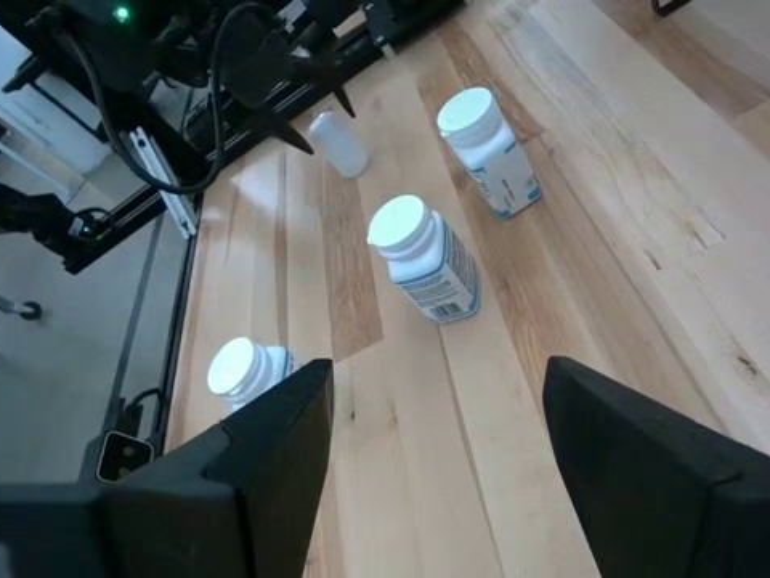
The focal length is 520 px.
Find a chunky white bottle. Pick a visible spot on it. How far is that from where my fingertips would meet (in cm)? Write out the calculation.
Where the fingertips would meet: at (441, 383), depth: about 10.9 cm
Chunky white bottle: at (474, 127), depth: about 33.2 cm
Ahead = object depth - fingertip depth = 33.2 - 10.9 = 22.3 cm
Right of the fingertips: about 4.3 cm
Down from the fingertips: about -12.5 cm
Straight-line distance = sqrt(ahead^2 + right^2 + down^2) = sqrt(22.3^2 + 4.3^2 + (-12.5)^2) = 25.9 cm
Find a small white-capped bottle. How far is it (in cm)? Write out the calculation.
Location: (252, 366)
Edge pixels: (210, 390), (276, 347)
Size in the image = sqrt((276 - 210)^2 + (390 - 347)^2) = 79 px
Actual size: about 4.9 cm
Distance from the camera = focal length * actual size / size in the image = 520 * 4.9 / 79 = 32.3 cm
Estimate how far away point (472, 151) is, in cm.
34.3
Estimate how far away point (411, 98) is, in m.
0.556
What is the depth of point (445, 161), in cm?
46.5
